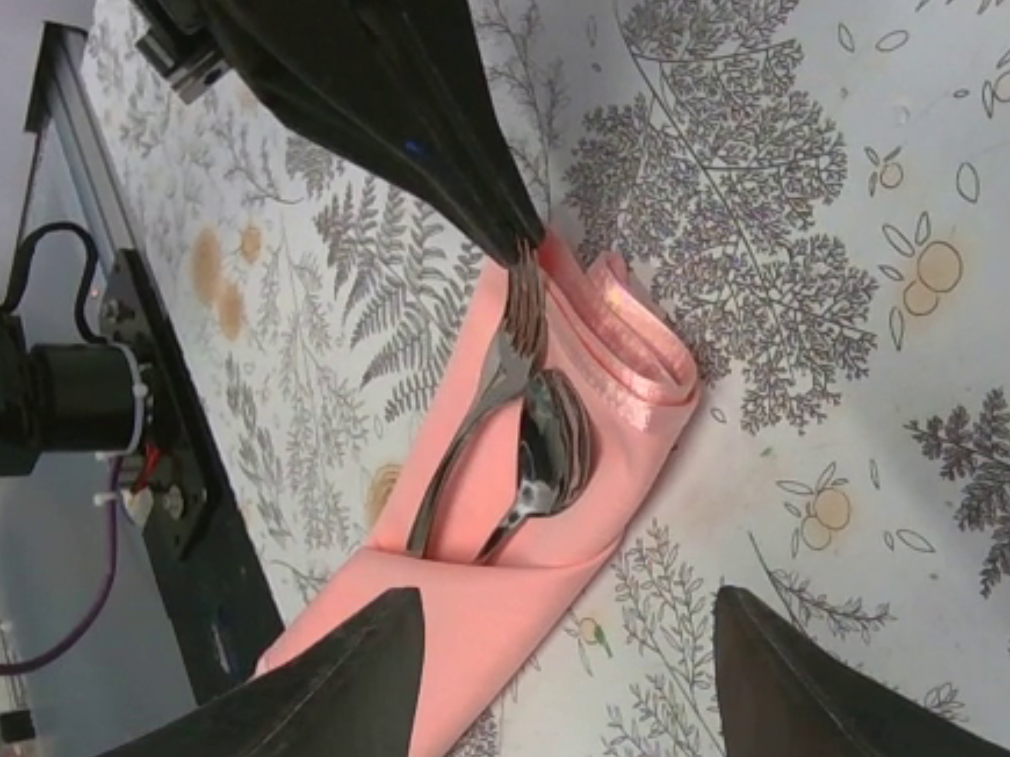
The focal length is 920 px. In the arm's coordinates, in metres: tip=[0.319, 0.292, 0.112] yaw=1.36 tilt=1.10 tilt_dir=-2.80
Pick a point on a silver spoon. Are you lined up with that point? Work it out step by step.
Silver spoon: at (556, 444)
Where the gripper would land if it went straight down: (859, 567)
Gap right in the picture ≈ -0.085 m
Gap up in the picture ≈ 0.031 m
Picture right, in the arm's axes = (cos(yaw), sin(yaw)) = (cos(1.36), sin(1.36)) = (0.209, 0.978)
Picture up, in the arm's axes = (-sin(yaw), cos(yaw)) = (-0.978, 0.209)
Move = gap right · picture right + gap up · picture up = -0.085 · (0.209, 0.978) + 0.031 · (-0.978, 0.209) = (-0.048, -0.077) m
Target = tip + move = (0.319, 0.292) + (-0.048, -0.077) = (0.271, 0.215) m
Distance to move = √((-0.048)² + (-0.077)²) = 0.091 m
Lined up (within 0.02 m)? 0.091 ≥ 0.02, so no
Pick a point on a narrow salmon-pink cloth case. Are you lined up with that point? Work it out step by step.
Narrow salmon-pink cloth case: at (488, 614)
Where the gripper would land if it went straight down: (859, 567)
Gap right in the picture ≈ -0.117 m
Gap up in the picture ≈ -0.021 m
Picture right, in the arm's axes = (cos(yaw), sin(yaw)) = (cos(1.36), sin(1.36)) = (0.209, 0.978)
Picture up, in the arm's axes = (-sin(yaw), cos(yaw)) = (-0.978, 0.209)
Move = gap right · picture right + gap up · picture up = -0.117 · (0.209, 0.978) + (-0.021) · (-0.978, 0.209) = (-0.004, -0.119) m
Target = tip + move = (0.319, 0.292) + (-0.004, -0.119) = (0.315, 0.173) m
Distance to move = √((-0.004)² + (-0.119)²) = 0.119 m
Lined up (within 0.02 m)? 0.119 ≥ 0.02, so no
